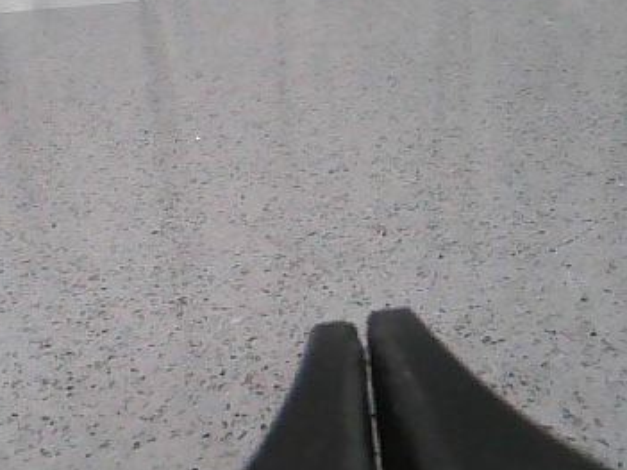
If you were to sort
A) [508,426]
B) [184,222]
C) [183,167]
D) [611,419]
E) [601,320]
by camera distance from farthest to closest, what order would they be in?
1. [183,167]
2. [184,222]
3. [601,320]
4. [611,419]
5. [508,426]

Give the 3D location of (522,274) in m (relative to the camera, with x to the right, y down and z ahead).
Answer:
(0.070, 0.013, 0.301)

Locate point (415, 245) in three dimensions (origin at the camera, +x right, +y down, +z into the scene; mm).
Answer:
(37, 4, 324)

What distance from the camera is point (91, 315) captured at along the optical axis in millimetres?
301

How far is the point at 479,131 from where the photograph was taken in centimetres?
41.1

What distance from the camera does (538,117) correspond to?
0.421 meters

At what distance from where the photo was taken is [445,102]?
447 millimetres

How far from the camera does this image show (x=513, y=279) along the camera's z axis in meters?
0.300

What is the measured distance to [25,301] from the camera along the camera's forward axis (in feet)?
1.025

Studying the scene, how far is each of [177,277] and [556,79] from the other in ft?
0.816

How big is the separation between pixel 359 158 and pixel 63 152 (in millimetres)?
147

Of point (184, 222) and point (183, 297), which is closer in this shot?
point (183, 297)

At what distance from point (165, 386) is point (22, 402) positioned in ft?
0.138

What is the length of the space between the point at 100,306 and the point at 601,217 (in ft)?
0.605

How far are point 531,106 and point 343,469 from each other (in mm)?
380

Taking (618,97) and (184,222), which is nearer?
(184,222)

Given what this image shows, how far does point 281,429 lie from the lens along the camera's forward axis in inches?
3.37

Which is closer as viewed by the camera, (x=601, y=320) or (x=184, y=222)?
(x=601, y=320)

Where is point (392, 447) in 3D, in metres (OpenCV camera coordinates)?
(0.009, 0.023, 0.098)

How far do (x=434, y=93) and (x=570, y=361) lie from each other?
228mm

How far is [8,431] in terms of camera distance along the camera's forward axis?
0.829 ft

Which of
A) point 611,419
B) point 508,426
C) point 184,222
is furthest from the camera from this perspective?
point 184,222

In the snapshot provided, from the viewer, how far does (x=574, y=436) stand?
0.234 m
